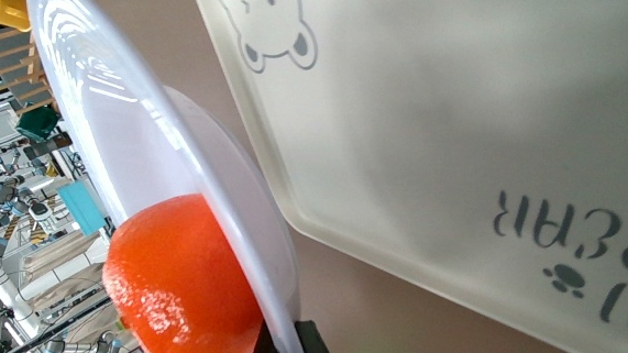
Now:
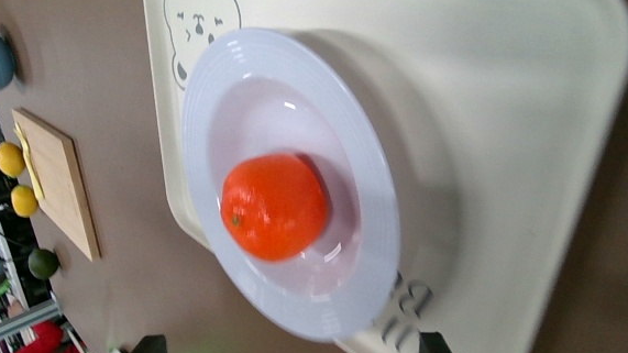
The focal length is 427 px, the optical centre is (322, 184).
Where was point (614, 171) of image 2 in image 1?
out of view
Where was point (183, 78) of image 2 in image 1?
[254, 60]
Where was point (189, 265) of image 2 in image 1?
[318, 271]
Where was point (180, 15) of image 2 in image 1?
out of view
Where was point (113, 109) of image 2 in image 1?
hidden
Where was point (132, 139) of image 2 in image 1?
hidden
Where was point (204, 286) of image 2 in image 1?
[339, 291]
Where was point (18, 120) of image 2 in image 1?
hidden
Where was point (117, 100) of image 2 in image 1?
hidden
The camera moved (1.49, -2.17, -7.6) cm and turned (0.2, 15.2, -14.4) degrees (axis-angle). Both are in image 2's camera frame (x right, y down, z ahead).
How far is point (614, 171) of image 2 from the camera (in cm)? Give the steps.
Same point in image 1: out of view, so can't triangulate
Depth by eye ≈ 18.0 cm
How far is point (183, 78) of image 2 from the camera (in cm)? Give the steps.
Same point in image 1: (254, 60)
Lens distortion: small
With the camera's turn undone = (254, 60) rotated by (-0.2, -15.2, 14.4) degrees = (168, 24)
Shift in y = 24 - 78 = -54 px
Pixels from centre = 24 - 184 = -160 px
Depth = (focal length × move down - pixels from centre × move ahead) / shift = (427 × (-2.17) - (-160) × (-7.6)) / (-54) = (-926.59 - 1216) / (-54) = -2142.59 / (-54) = 39.7 cm
